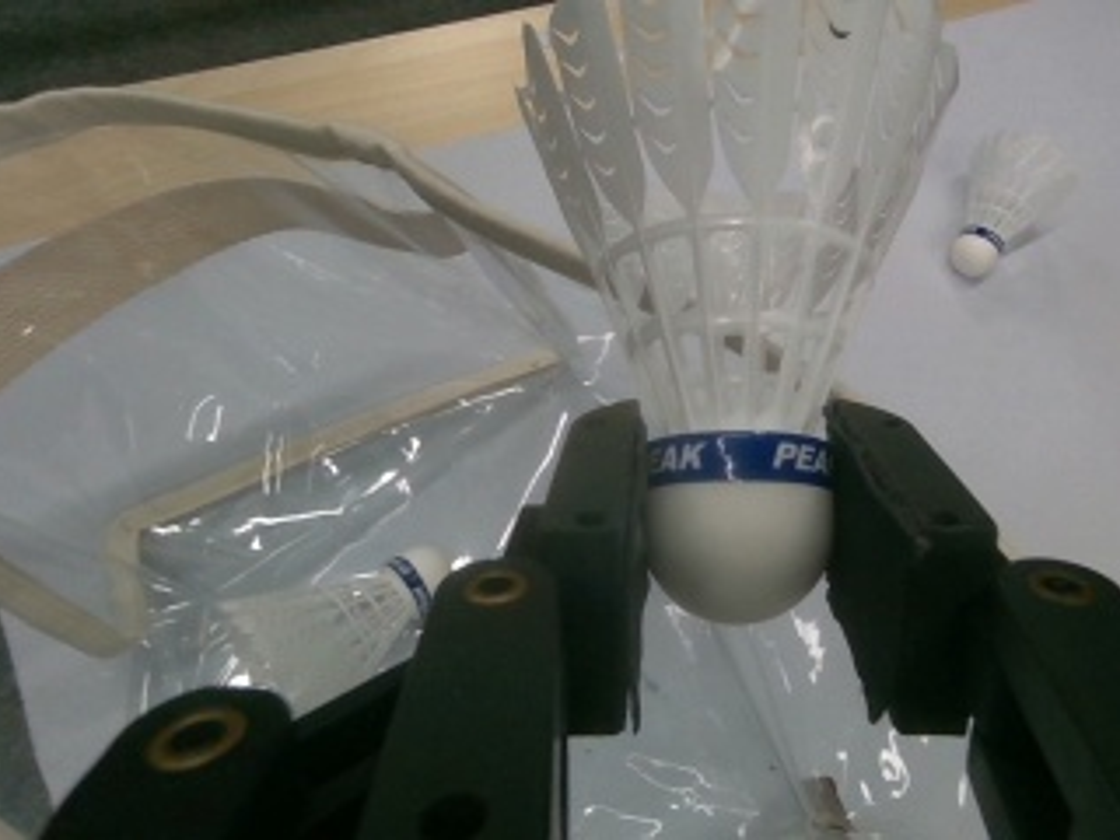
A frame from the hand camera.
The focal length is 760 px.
If the items were listed from top to bottom as they appear in the image, would the white shuttlecock seen at [1023, 176] come before the feathered shuttlecock seen at [313, 635]?
yes
Consider two claims. First: the white shuttlecock seen at [1023, 176] is farther from the lens than the feathered shuttlecock seen at [313, 635]. Second: the feathered shuttlecock seen at [313, 635] is farther from the lens than the white shuttlecock seen at [1023, 176]. Which one is wrong, the first claim or the second claim?
the second claim
Suppose someone rolled the white shuttlecock seen at [1023, 176] directly at the feathered shuttlecock seen at [313, 635]. Would it head toward the left or right of the photo?
left
If the two were slid sideways, each keeping its distance from the camera, until they overlapped in the picture, which of the white shuttlecock seen at [1023, 176] or the feathered shuttlecock seen at [313, 635] would be on top?
the feathered shuttlecock
Taking horizontal pixel position as a number rising toward the right, does the white shuttlecock seen at [1023, 176] score higher than the feathered shuttlecock seen at [313, 635]?
yes
If the photo is trimmed a little at a time from the top, which of the feathered shuttlecock seen at [313, 635] or the white shuttlecock seen at [1023, 176] gets cut off first?
the white shuttlecock
